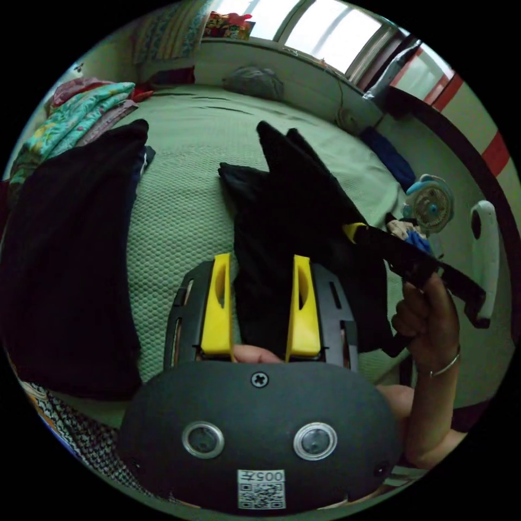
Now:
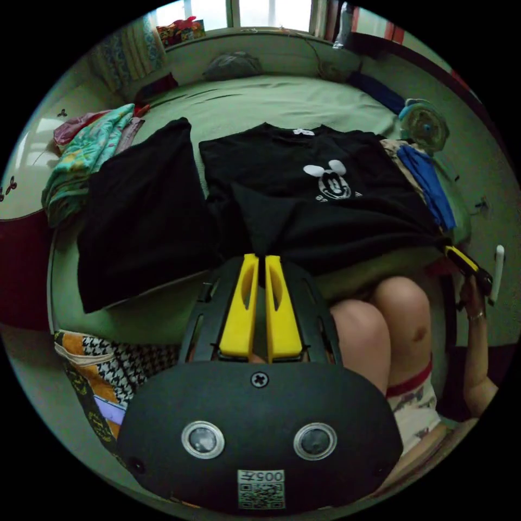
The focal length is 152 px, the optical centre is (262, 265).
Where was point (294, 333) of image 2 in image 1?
moved
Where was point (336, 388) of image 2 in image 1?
on the gripper
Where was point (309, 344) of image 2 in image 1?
on the gripper
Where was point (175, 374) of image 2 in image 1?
on the gripper
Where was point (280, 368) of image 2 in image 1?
on the gripper
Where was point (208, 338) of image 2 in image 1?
on the gripper
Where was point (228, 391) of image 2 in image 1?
on the gripper
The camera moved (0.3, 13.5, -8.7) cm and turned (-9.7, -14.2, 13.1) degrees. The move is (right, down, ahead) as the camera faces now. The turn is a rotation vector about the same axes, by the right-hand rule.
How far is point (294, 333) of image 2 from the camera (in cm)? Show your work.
In image 1: it moved, so can't triangulate
Depth ≈ 7.0 cm
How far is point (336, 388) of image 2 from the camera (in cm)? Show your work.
In image 1: it moves with the camera, so can't triangulate
Depth ≈ 4.2 cm
